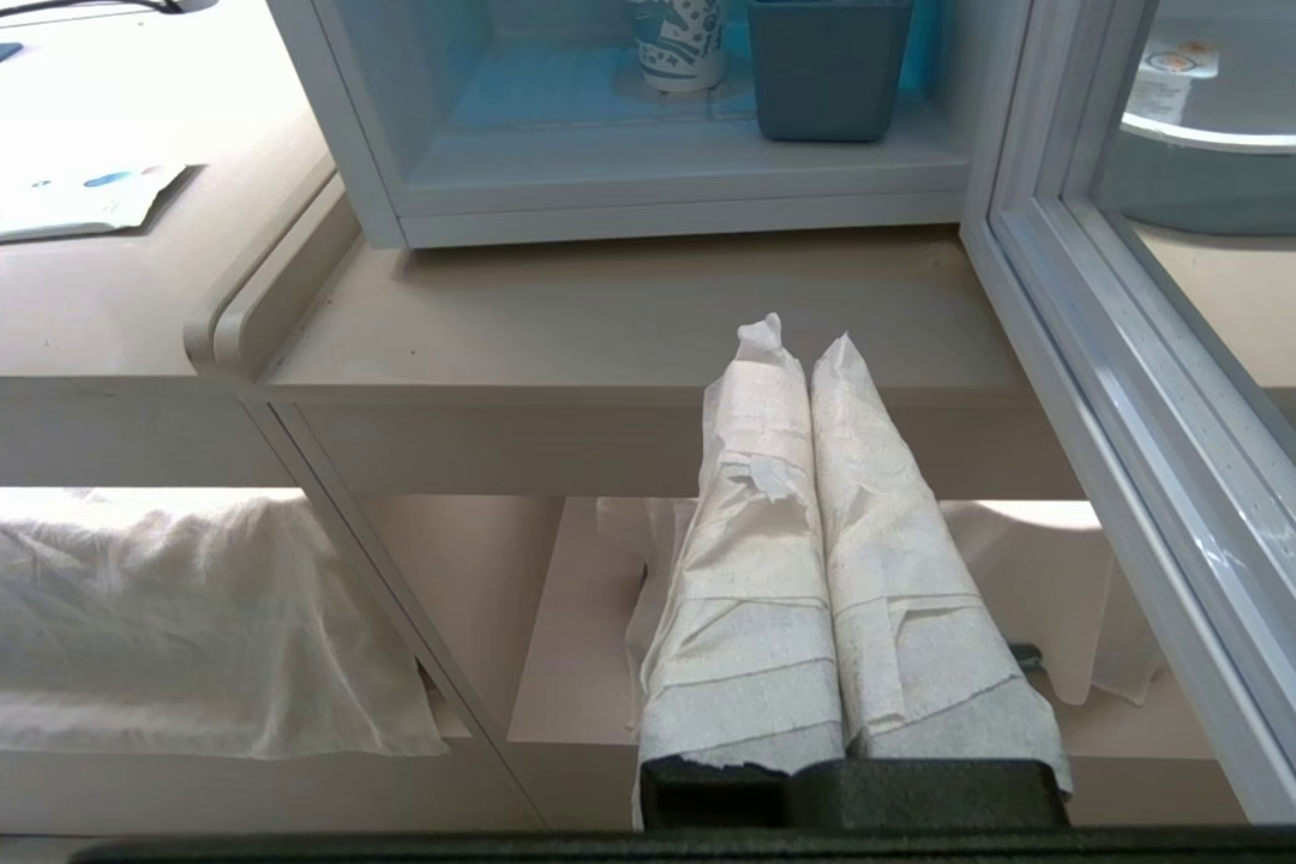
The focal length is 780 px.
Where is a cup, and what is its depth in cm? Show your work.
Pixel: (689, 43)
Edges: (636, 46), (723, 46)
Apparent span = 723 - 636 = 87 px
Physical span ~ 5.3 cm
Depth = focal length * physical span / apparent span = 780 * 5.3 / 87 = 47.5 cm
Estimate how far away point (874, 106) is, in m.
0.42
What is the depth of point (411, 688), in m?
0.78
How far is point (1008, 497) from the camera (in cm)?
44.9
